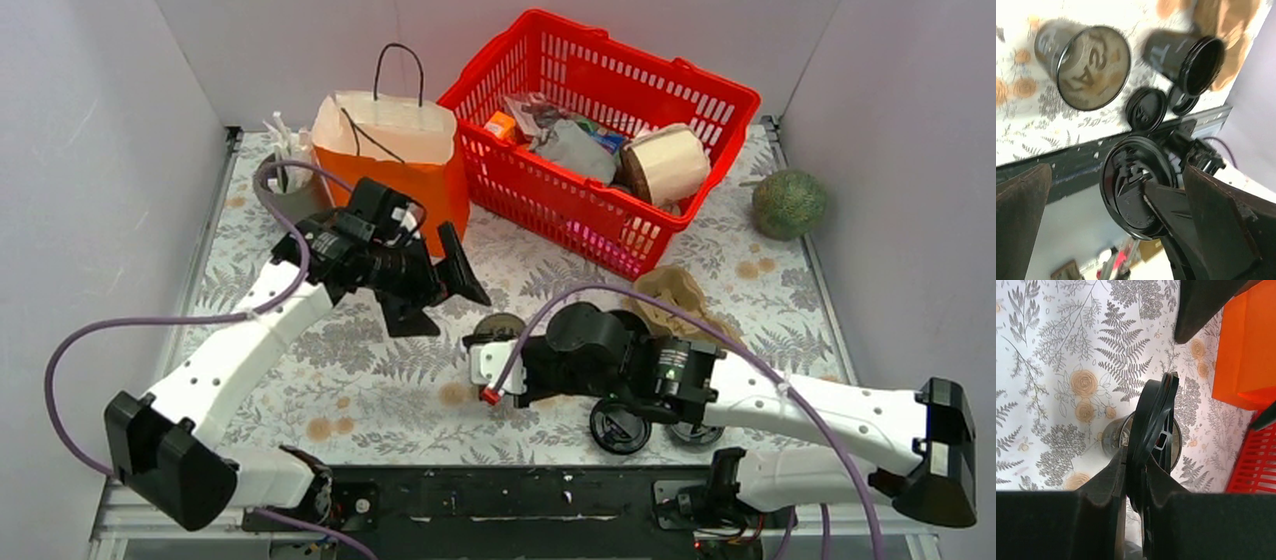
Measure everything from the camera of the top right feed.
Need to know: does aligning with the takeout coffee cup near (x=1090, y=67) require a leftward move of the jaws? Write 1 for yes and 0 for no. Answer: 1
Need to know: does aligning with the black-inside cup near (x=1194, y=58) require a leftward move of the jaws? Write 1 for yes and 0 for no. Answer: 0
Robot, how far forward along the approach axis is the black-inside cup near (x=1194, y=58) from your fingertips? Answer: approx. 19.1 centimetres
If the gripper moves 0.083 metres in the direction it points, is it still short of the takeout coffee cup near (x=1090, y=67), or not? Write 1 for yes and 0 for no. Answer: 1
